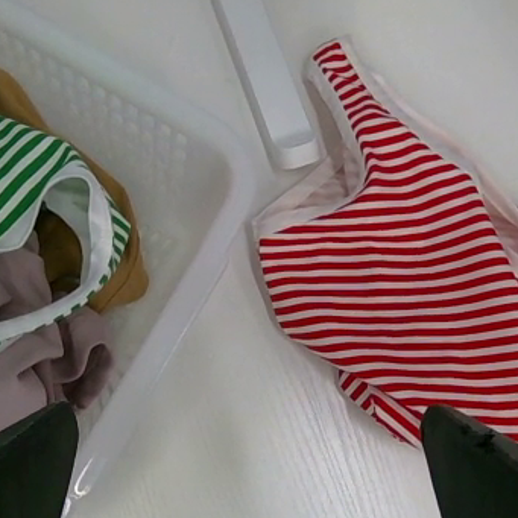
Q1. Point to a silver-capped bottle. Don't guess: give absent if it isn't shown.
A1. absent

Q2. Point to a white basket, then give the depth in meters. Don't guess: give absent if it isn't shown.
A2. (213,173), 0.326 meters

